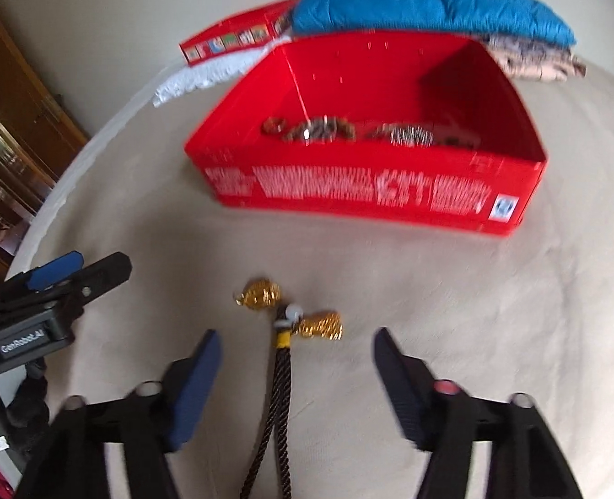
further back: the red box seen at (370, 194) or the spot at pixel (121, 174):
The spot at pixel (121, 174).
distance to the spot at pixel (272, 19) minus distance to the spot at pixel (502, 377):
28 centimetres.
distance between the red box seen at (370, 194) and the spot at pixel (465, 171):
6 centimetres.
